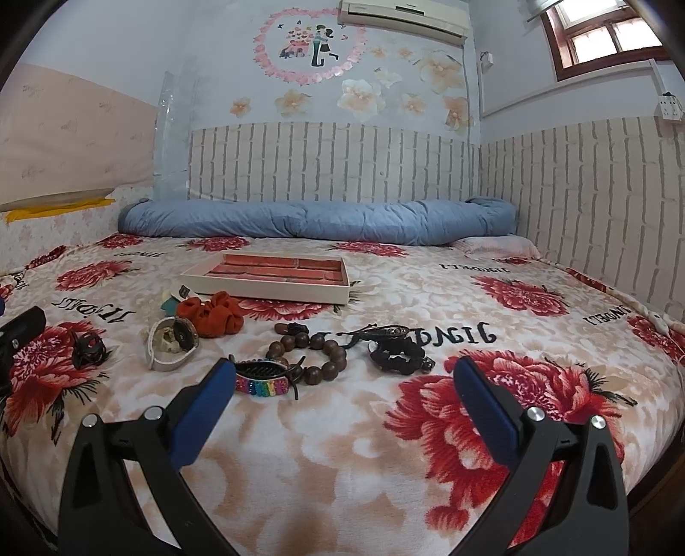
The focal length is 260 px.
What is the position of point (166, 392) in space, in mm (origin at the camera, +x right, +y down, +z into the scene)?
(-173, 110, 198)

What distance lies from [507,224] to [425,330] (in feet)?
3.261

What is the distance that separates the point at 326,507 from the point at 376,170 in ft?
5.063

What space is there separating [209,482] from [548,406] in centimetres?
31.3

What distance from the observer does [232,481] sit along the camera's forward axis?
12.8 cm

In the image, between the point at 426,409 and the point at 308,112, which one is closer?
the point at 426,409

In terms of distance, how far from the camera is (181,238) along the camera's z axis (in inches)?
39.71

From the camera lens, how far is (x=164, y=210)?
3.388ft

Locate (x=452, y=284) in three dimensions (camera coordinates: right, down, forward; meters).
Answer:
(0.270, 0.010, 0.615)

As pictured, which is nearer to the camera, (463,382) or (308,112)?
(463,382)

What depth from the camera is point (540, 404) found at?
0.639 ft

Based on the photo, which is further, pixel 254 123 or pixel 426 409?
pixel 254 123

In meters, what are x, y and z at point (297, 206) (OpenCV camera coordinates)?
(-0.208, -0.338, 1.163)

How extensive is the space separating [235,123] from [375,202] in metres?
0.989

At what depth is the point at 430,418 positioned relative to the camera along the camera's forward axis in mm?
202

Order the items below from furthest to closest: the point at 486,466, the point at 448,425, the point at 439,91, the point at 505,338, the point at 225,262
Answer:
the point at 439,91 → the point at 225,262 → the point at 505,338 → the point at 448,425 → the point at 486,466

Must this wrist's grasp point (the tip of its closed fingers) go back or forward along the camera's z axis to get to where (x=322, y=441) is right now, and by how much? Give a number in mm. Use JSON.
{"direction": "forward", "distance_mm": 47}

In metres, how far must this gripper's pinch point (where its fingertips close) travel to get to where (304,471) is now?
0.101

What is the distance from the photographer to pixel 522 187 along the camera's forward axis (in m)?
1.051

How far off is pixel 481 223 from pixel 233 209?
1106mm

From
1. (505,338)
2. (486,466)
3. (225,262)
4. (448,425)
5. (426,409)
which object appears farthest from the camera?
(225,262)

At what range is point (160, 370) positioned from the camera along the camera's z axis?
0.749ft

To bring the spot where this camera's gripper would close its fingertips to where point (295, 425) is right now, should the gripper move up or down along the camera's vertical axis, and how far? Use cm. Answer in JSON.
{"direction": "down", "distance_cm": 8.1}

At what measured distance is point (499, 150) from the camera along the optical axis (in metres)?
1.201

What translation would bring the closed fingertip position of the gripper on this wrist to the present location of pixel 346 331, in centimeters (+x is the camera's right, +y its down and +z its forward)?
(0.3, 3.7, 25.3)

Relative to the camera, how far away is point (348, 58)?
1.193 metres

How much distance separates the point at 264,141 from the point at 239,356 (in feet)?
4.661
